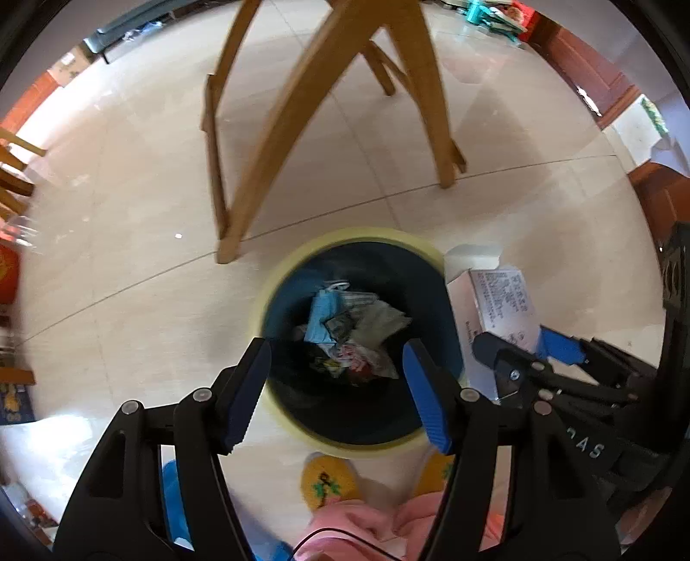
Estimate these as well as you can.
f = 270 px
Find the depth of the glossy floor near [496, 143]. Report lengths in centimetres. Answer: The glossy floor near [496, 143] sits about 66 centimetres away.
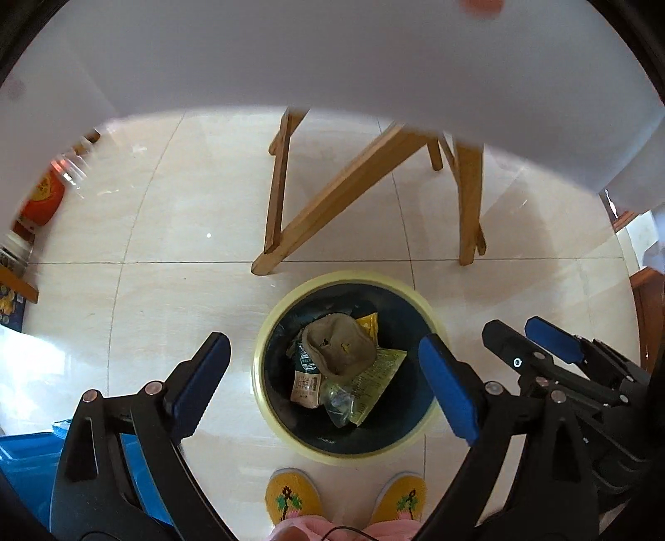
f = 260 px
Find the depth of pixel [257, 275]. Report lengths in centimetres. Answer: Pixel [257, 275] sits about 63 centimetres away.
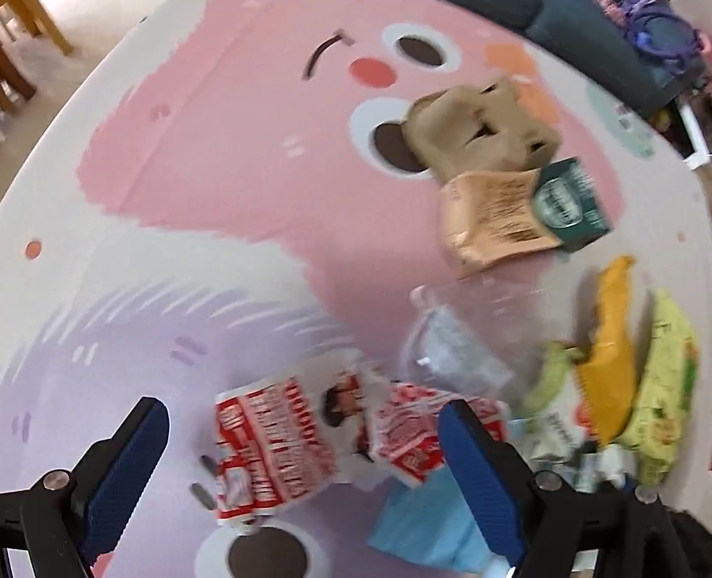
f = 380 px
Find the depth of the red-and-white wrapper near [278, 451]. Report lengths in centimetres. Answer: The red-and-white wrapper near [278, 451] sits about 13 centimetres away.
